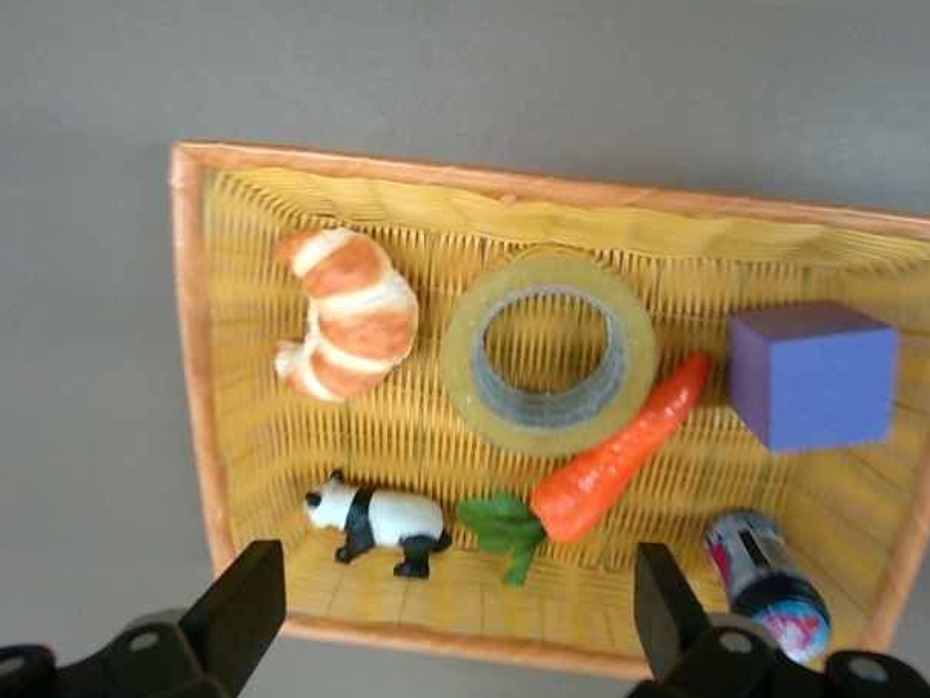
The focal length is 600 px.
In image terms, the vertical direction the tape must move to reach the small bottle is down.
The answer for where the yellow tray at column 701, row 257 is vertically in the image relative to the small bottle is up.
direction to move the croissant to reach the tape, left or right: right
To bring the small bottle to the horizontal middle of the image, push it to the left.
For the tape versus the croissant in the camera frame, the vertical direction is down.
The gripper is, relative to the yellow tray at column 701, row 257 in this image, on the left.
